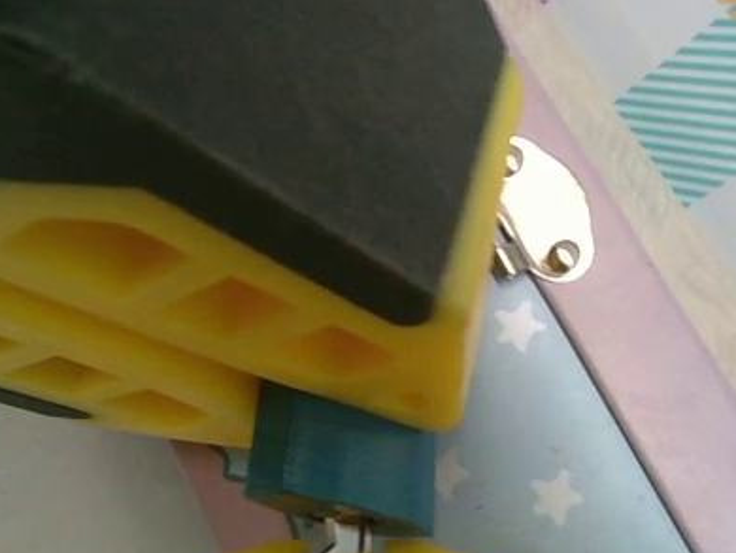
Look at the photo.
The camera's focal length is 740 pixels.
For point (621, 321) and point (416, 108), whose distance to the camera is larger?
point (621, 321)
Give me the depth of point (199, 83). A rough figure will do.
approx. 4 cm
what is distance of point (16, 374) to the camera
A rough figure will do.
approx. 7 cm
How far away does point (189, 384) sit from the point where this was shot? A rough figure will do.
approx. 7 cm
